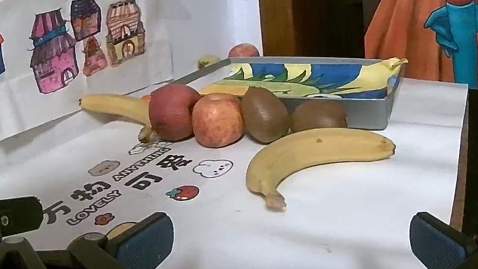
If this picture were projected onto a translucent screen, which side would the grey tray seen at <364, 113> be on for someone watching from behind it: right or left?
Answer:
Left
Which direction, right or left, should a viewer glance to move from the red apple seen at <217, 118> over to the banana seen at <315, 146> in this picture?
Answer:
Right
Would nudging the red apple seen at <217, 118> leftward in the camera's view give it more room from the banana seen at <315, 146>?
Answer:
Yes
